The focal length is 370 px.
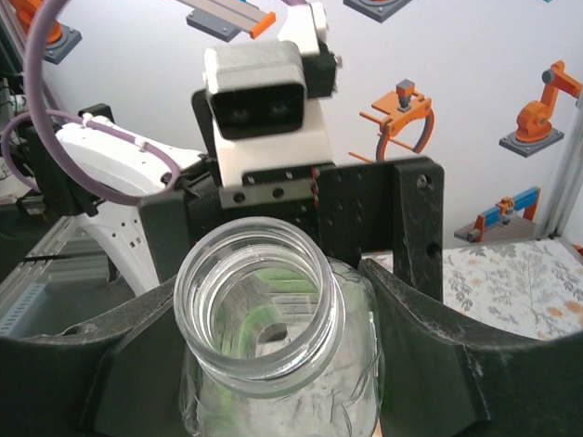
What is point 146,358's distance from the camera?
78 millimetres

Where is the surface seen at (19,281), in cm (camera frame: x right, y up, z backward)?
(-66.1, -15.4, -88.2)

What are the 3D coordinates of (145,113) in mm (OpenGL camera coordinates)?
(-287, 206, -714)

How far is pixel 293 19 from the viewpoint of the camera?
0.159m

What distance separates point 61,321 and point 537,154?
3.466 feet

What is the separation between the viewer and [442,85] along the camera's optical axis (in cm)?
67.2

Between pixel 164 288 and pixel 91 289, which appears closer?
pixel 164 288

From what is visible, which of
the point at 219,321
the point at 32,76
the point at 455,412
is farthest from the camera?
the point at 32,76

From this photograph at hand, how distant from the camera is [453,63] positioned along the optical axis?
2.128 feet

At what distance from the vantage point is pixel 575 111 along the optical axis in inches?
27.61

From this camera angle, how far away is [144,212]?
165mm

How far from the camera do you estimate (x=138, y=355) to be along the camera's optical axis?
2.92 inches

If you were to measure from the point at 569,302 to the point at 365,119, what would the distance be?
50.3 cm

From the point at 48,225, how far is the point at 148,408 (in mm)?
1298

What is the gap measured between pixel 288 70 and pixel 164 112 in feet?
2.078

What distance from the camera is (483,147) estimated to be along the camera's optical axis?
29.32 inches

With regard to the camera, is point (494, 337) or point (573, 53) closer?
point (494, 337)

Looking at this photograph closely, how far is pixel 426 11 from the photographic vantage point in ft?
1.973

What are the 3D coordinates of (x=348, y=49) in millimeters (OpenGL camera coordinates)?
(100, 296, -636)

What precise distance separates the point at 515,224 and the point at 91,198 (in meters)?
0.882

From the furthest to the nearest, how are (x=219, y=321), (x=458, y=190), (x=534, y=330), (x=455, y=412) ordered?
1. (x=458, y=190)
2. (x=534, y=330)
3. (x=219, y=321)
4. (x=455, y=412)

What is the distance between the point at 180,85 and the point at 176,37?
8.4 centimetres

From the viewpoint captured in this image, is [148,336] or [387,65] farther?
[387,65]
